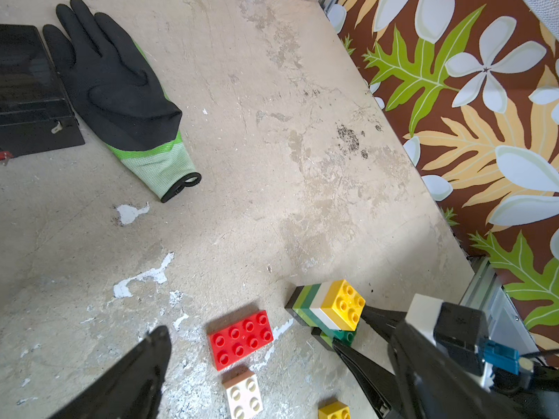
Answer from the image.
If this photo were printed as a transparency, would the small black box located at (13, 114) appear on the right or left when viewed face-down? right
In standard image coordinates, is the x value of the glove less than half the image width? yes
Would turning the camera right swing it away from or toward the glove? away from
